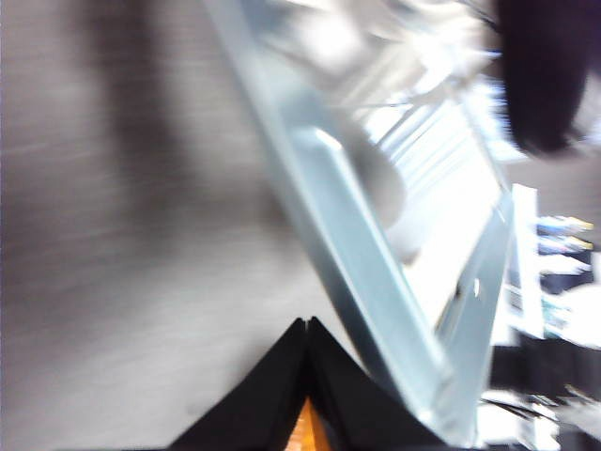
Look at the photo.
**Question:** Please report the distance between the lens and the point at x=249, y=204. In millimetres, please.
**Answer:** 198 mm.

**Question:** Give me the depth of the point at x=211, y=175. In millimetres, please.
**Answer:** 177 mm.

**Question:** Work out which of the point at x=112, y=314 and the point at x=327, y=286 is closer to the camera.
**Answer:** The point at x=112, y=314.

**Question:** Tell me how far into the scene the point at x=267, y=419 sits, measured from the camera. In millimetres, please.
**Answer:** 74 mm.

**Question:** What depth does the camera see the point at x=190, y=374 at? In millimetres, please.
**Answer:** 156 mm.

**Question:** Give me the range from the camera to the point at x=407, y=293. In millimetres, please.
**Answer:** 187 mm.

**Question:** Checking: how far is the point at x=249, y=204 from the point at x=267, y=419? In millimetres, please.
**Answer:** 133 mm.

